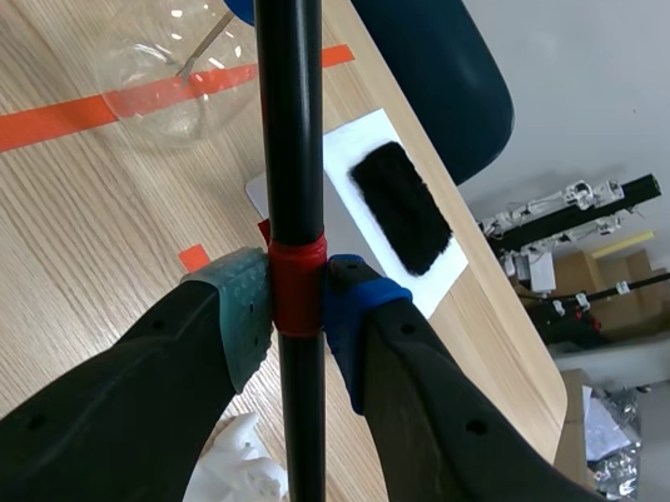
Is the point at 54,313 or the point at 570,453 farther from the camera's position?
the point at 570,453

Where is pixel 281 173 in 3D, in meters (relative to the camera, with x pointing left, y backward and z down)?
(0.011, -0.106, -0.017)

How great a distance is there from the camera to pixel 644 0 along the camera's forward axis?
118.5 cm

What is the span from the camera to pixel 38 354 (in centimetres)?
25.0

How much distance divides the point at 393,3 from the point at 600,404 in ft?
6.186

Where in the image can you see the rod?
[288, 124]

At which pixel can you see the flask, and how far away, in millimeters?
(182, 75), 365 millimeters

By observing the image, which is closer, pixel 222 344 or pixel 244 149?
pixel 222 344

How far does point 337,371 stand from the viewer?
38.6 centimetres

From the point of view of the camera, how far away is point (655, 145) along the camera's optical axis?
1.590m

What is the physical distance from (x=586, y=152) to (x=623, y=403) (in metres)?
1.112

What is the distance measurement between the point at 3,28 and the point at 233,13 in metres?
0.143

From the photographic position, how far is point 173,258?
12.64 inches

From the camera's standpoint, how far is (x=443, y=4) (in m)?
0.635

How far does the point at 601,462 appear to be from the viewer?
1801 mm

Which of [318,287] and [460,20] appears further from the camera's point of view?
[460,20]

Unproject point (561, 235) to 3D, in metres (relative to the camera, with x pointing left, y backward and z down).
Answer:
(-0.889, -1.900, -0.059)

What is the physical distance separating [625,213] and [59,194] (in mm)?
1904

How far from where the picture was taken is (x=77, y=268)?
27.7 cm
